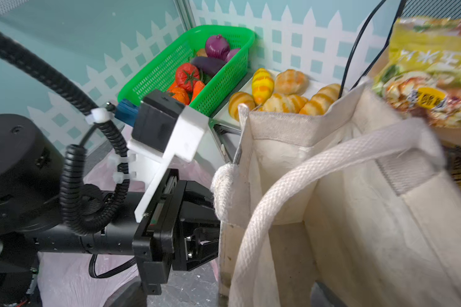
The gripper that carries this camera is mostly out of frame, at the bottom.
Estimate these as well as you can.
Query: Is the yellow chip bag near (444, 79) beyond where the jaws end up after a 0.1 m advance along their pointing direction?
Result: yes
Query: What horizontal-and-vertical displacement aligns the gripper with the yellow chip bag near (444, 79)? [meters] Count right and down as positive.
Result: (+0.221, -0.076)
